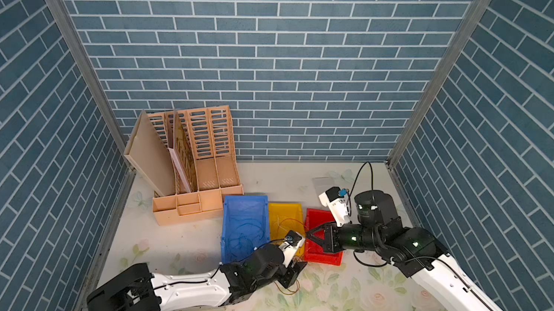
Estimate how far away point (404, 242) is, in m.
0.49
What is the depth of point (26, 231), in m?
0.68
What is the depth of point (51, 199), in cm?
77.4
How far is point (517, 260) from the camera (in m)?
0.69
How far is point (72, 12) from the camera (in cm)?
80.5
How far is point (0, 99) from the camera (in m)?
0.61
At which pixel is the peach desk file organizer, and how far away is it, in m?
(208, 135), 1.116 m
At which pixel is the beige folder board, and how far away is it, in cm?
(146, 147), 99.0 cm
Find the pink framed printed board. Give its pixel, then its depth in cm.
(180, 153), 90.4 cm
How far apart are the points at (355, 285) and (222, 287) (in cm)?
51.8
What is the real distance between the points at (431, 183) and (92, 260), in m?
1.26
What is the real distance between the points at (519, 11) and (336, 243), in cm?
74.0
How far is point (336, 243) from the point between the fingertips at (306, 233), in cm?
10.4
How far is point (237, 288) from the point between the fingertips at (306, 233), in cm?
22.6
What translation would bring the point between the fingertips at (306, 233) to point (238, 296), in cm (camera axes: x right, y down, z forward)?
-16.9, 12.0, -10.4
